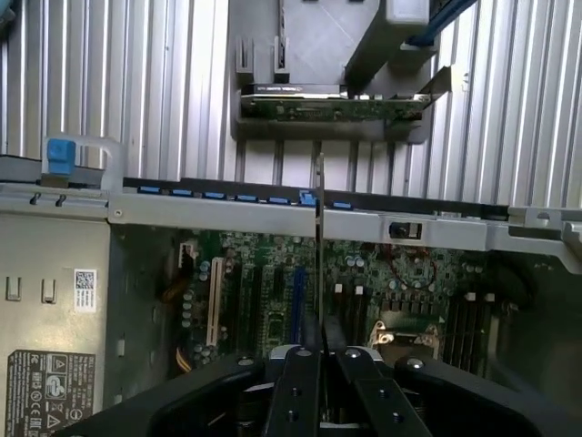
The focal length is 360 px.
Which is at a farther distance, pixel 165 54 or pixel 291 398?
pixel 165 54

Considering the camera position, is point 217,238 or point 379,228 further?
point 217,238

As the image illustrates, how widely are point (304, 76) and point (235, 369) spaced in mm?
324

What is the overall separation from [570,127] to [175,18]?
1.432ft

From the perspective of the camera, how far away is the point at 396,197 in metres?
0.37

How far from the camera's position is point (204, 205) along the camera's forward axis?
0.667ft

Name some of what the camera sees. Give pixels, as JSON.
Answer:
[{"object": "ram", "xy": [319, 236]}]

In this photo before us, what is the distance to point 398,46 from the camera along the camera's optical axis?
27.2cm

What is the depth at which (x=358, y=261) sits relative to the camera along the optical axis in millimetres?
356

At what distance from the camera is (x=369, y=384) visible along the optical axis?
0.09 m

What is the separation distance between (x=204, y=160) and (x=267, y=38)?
0.454 feet

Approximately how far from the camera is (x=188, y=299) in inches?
14.10

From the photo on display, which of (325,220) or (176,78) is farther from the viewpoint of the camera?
(176,78)

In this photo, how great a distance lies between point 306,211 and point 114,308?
133 mm

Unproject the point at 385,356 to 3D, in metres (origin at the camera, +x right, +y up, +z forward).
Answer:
(0.098, -0.139, 0.370)

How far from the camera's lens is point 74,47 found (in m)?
0.35

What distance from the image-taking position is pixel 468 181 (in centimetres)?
38.6

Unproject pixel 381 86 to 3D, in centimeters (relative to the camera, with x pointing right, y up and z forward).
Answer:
(9.3, 13.9, 36.5)
